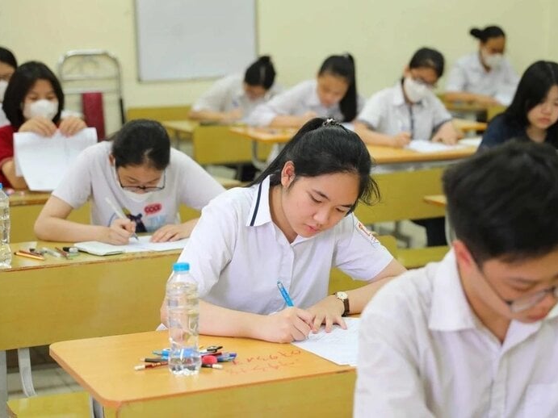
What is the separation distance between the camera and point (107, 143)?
11.2ft

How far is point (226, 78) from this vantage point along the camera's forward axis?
7377mm

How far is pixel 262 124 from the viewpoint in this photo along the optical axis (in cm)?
627

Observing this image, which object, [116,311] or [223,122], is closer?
[116,311]

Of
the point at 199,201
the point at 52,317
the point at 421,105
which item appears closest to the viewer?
the point at 52,317

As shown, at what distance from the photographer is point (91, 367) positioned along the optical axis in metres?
1.92

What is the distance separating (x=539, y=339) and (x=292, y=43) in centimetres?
697

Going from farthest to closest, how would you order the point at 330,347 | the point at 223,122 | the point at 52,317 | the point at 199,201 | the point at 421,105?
the point at 223,122 → the point at 421,105 → the point at 199,201 → the point at 52,317 → the point at 330,347

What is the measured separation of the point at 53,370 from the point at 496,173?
297cm

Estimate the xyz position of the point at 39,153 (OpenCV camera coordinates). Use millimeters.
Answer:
(-1050, -243, 4157)

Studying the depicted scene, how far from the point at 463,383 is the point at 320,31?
7.12 metres

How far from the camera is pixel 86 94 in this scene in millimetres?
7464

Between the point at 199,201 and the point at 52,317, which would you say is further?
the point at 199,201

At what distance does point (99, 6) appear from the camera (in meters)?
7.51

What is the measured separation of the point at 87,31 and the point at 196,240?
18.4 feet

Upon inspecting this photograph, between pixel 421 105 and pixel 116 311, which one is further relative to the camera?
pixel 421 105

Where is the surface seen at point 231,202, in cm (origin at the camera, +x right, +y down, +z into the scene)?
(-12, -2, 232)

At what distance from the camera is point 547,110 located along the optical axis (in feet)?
13.3

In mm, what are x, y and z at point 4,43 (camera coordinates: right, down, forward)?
(-2115, -1278, 7291)

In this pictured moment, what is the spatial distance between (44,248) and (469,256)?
2.04m

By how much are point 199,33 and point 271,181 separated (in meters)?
5.64

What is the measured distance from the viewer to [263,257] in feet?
7.73

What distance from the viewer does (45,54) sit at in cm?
742
